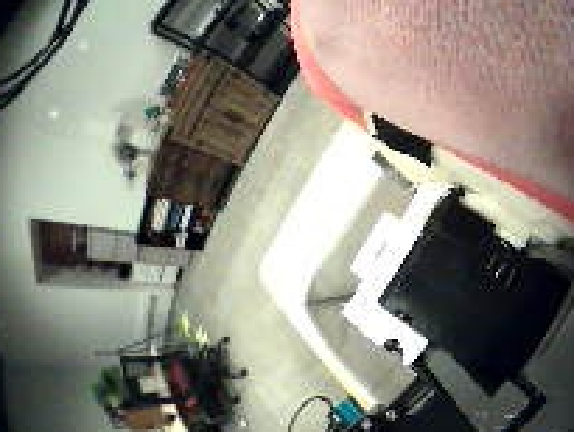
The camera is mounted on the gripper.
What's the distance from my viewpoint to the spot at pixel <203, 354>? 207.3 centimetres
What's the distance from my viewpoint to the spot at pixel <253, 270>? 179.7 centimetres
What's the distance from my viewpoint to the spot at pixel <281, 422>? 125.3 centimetres
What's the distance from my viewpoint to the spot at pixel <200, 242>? 252.2 centimetres
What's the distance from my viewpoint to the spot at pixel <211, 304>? 223.1 centimetres
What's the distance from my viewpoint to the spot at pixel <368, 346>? 19.0 centimetres
